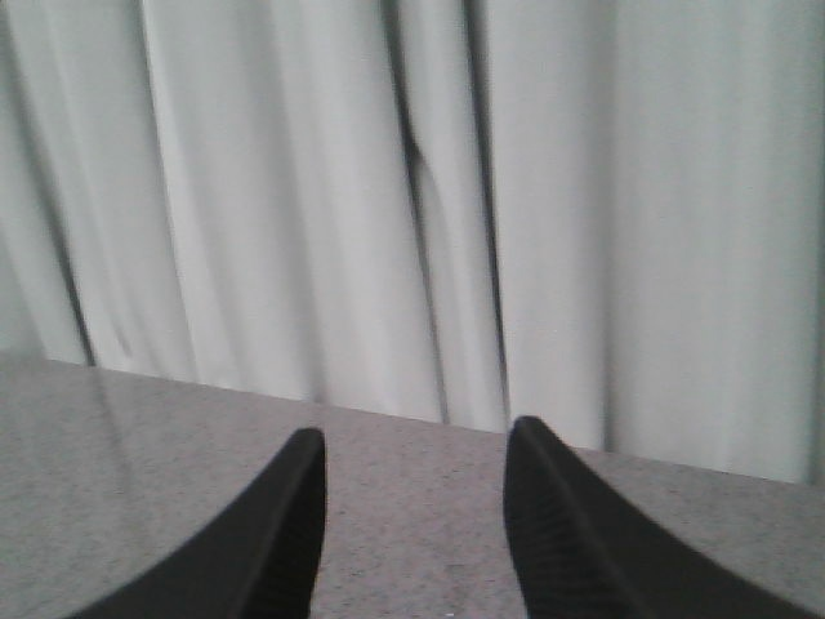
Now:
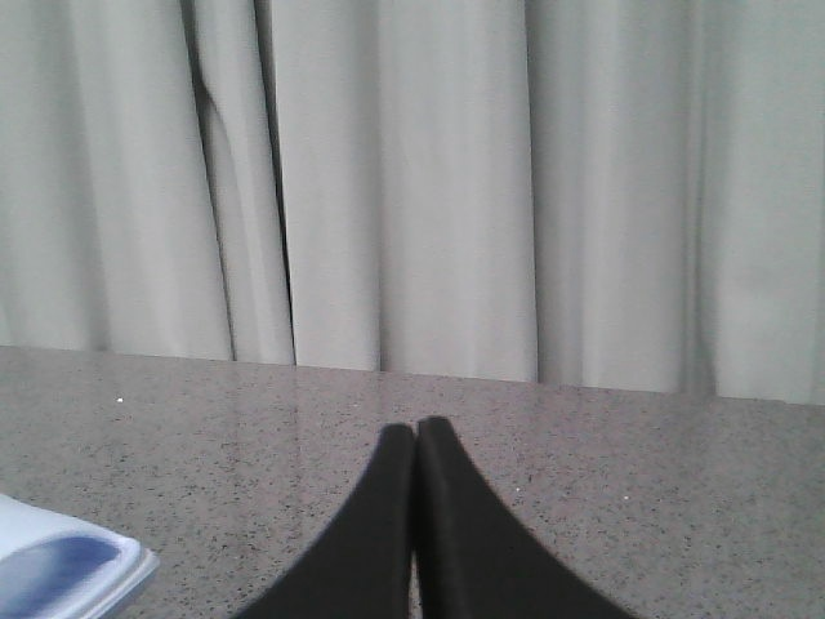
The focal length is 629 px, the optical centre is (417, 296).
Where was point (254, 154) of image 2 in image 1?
[467, 218]
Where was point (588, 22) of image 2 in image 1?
out of view
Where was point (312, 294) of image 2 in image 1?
[530, 366]
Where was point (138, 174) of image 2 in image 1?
[349, 237]
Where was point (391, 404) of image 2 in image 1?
hidden
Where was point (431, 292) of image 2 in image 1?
[671, 369]
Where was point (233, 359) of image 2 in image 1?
[446, 420]
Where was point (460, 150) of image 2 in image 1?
[719, 213]
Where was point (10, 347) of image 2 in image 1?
[241, 391]
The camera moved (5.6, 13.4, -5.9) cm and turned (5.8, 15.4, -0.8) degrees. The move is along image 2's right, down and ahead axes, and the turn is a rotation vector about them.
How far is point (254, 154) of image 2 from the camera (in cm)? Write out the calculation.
Match in image 1: (467, 218)
Lens distortion: small
Without the rotation = (467, 218) rotated by (-5.8, -15.4, 0.8) degrees = (297, 281)
Disparity in y = 281 - 154 = 127 px
Pixels from centre = 281 - 296 = -15 px
Depth = (focal length * move down - pixels from centre * move ahead) / disparity = (629 * 13.4 - (-15) * (-5.9)) / 127 = (8428.6 - 88.5) / 127 = 8340.1 / 127 = 65.7 cm
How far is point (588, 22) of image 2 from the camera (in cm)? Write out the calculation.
Match in image 1: out of view, so can't triangulate
Depth ≈ 57.6 cm
